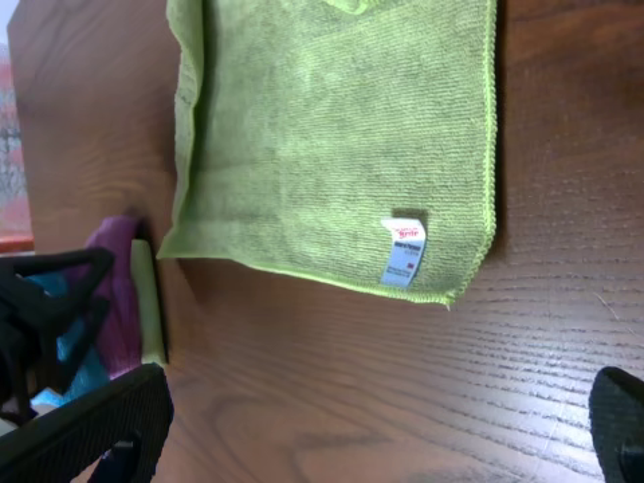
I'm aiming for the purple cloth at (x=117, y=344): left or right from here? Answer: left
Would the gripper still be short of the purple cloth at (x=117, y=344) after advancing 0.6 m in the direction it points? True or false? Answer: false
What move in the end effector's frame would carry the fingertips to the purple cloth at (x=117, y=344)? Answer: left 0.238 m / down 0.181 m / forward 0.248 m
